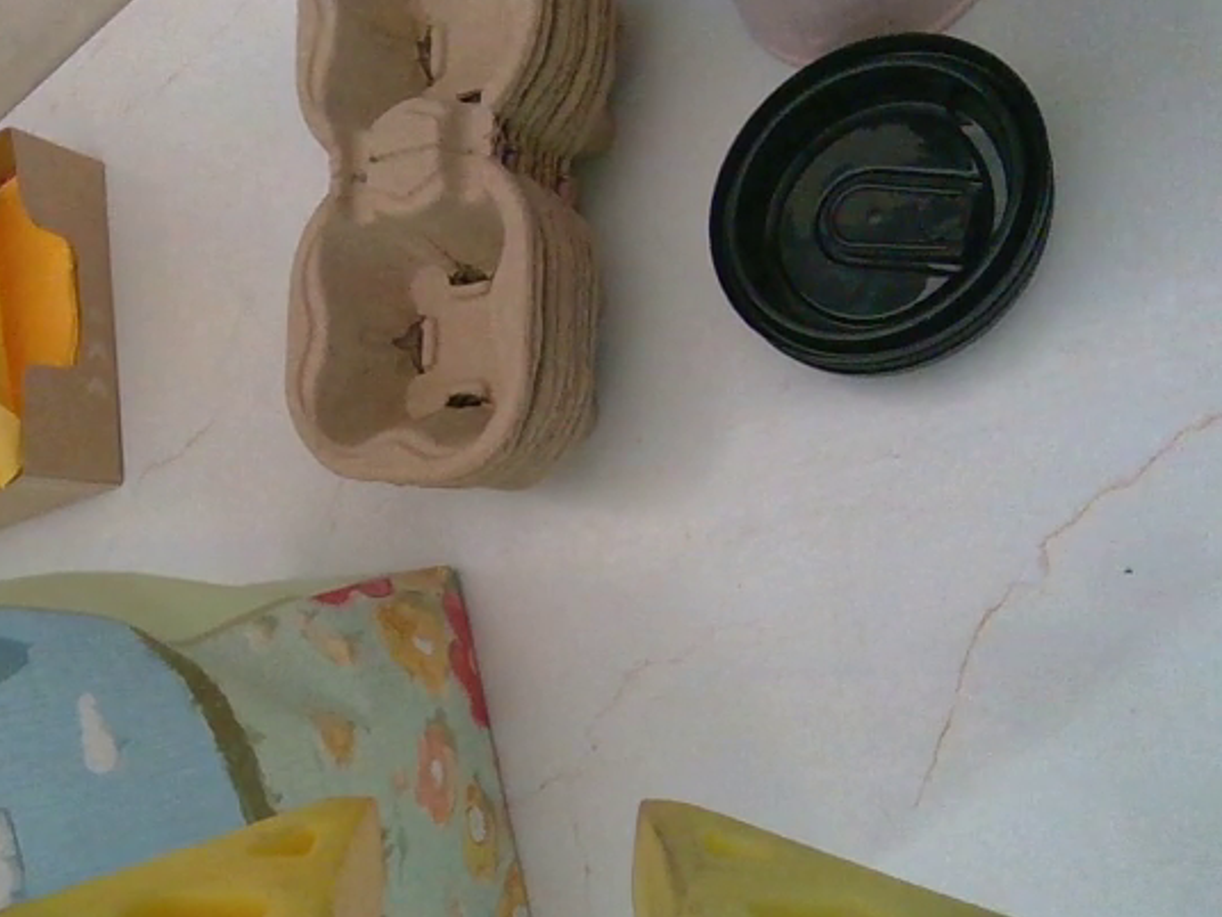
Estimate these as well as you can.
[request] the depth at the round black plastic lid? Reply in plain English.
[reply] The round black plastic lid appears at a camera distance of 0.262 m.
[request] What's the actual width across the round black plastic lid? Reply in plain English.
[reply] The real width of the round black plastic lid is roughly 0.089 m.
